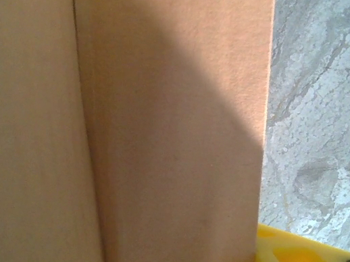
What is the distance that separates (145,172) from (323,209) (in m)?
0.166

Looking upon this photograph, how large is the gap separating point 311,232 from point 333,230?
0.015m

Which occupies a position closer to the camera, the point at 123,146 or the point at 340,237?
the point at 123,146

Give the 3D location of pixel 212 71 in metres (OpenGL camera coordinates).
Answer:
(0.007, 0.012, -0.052)

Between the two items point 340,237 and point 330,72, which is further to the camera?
point 340,237

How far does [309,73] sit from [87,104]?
5.72 inches

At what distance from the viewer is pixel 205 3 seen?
4.9cm

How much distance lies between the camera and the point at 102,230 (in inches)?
2.26

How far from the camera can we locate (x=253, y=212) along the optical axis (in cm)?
6.2

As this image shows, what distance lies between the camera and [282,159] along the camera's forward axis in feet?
0.548

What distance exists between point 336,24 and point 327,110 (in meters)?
0.049

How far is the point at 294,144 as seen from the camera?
165 mm

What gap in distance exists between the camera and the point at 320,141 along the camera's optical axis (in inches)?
6.50

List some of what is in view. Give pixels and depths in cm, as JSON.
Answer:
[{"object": "paper box", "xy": [177, 176], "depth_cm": 5.6}]

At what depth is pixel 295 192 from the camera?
17.2 centimetres

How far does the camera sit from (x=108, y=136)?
0.051 metres

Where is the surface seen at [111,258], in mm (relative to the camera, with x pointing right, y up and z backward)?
(-15, -29, -60)

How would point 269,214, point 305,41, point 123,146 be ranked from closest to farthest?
1. point 123,146
2. point 305,41
3. point 269,214
